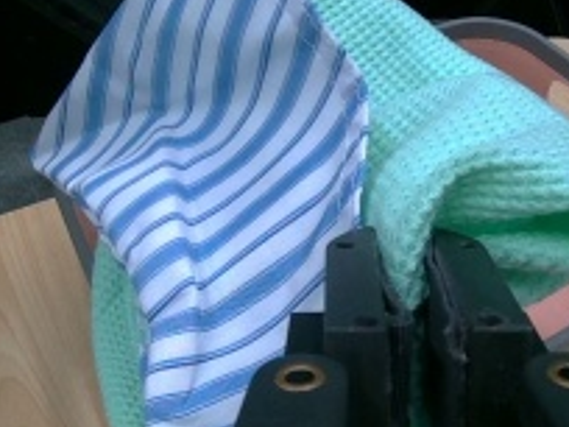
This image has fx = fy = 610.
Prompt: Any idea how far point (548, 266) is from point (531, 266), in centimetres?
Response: 0.3 centimetres

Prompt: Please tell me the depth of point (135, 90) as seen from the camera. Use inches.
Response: 6.3 inches

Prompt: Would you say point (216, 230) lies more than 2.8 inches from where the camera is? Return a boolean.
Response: true

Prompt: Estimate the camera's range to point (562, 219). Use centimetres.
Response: 10.1 centimetres

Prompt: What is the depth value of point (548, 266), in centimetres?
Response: 10.3 centimetres

